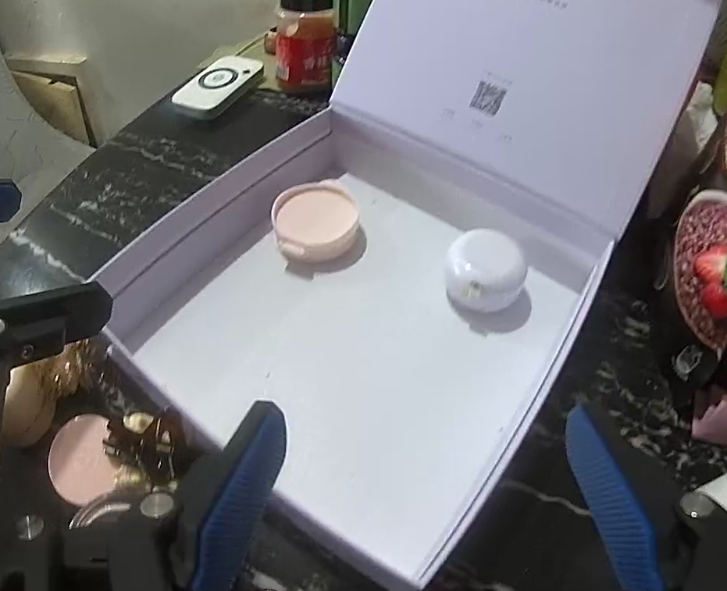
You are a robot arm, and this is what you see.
Measured in 3D, the distance from pixel [467, 355] to pixel [194, 171] is 0.269 meters.
The range from the camera to pixel [194, 171] is 0.379 meters.
Pixel [686, 432] has a depth from the camera of 0.241 meters.
By my estimate, pixel [84, 328] is 0.138 meters from the camera.
The nearer to the camera, of pixel [372, 183] and pixel [564, 341], is pixel [564, 341].
The camera depth at pixel [593, 170] is 0.255 meters.
Along the camera's viewing axis, pixel [467, 355] is 0.273 meters out.
